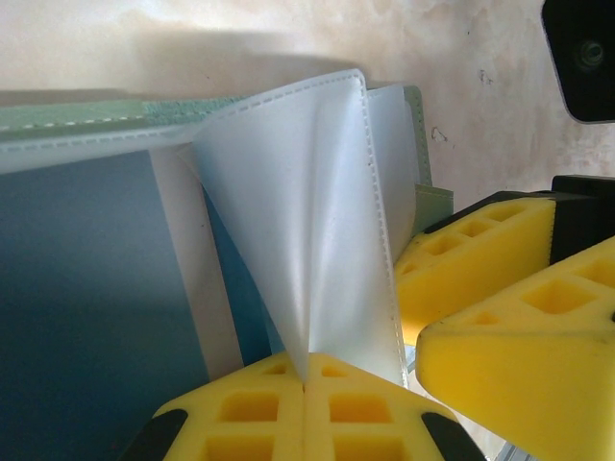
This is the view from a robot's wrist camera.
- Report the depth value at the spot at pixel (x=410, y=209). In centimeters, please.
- The estimated depth of the spot at pixel (x=410, y=209) from the camera is 12.6cm.
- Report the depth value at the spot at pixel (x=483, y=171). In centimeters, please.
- The estimated depth of the spot at pixel (x=483, y=171) from the camera is 18.3cm.
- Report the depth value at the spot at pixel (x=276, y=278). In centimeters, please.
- The estimated depth of the spot at pixel (x=276, y=278) from the camera is 7.7cm.
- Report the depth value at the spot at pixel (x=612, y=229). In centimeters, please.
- The estimated depth of the spot at pixel (x=612, y=229) from the camera is 11.7cm.
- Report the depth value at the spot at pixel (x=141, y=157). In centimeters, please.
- The estimated depth of the spot at pixel (x=141, y=157) from the camera is 7.2cm.
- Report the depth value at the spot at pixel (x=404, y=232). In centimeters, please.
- The estimated depth of the spot at pixel (x=404, y=232) from the camera is 12.3cm.
